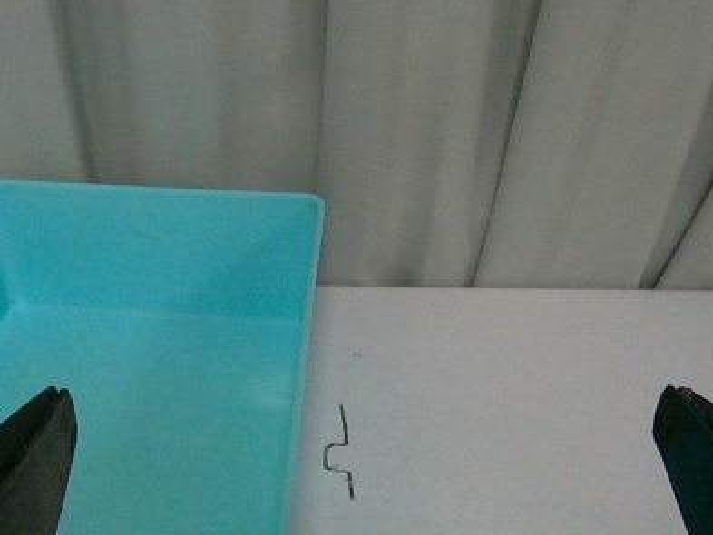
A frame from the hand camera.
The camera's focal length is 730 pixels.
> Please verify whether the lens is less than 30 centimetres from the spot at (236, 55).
No.
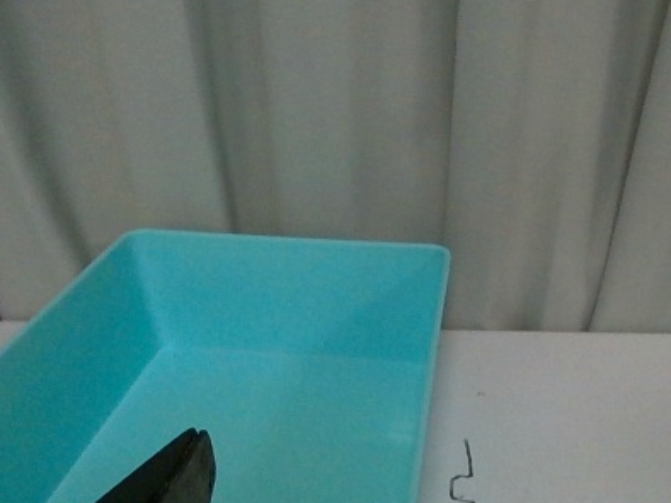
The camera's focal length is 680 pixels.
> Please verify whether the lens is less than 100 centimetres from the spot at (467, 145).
Yes.
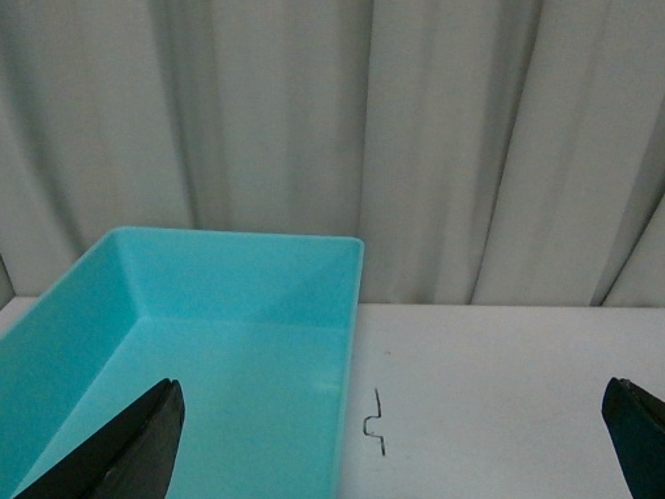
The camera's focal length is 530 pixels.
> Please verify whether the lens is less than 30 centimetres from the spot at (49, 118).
No.
